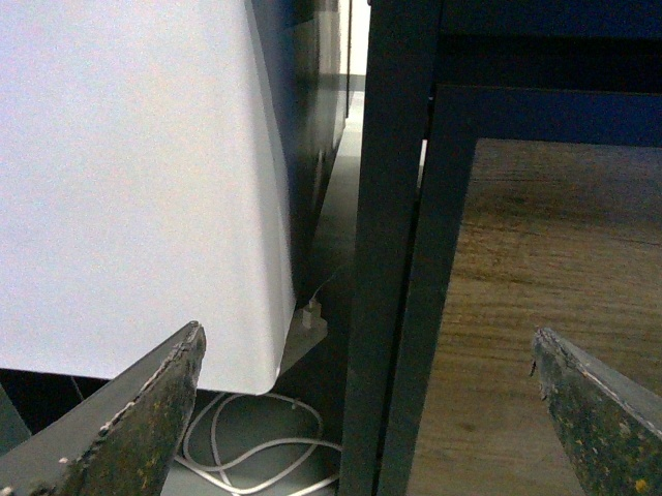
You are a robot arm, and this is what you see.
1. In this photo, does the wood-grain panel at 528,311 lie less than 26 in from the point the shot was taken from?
Yes
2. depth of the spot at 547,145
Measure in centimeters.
24.3 cm or so.
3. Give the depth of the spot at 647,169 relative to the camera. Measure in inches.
Maybe 9.7 in.
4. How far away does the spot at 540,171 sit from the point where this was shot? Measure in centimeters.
25.3 cm.
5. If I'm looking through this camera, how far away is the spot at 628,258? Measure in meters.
0.280 m.
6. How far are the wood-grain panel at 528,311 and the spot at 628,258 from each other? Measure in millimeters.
Somewhere around 75 mm.
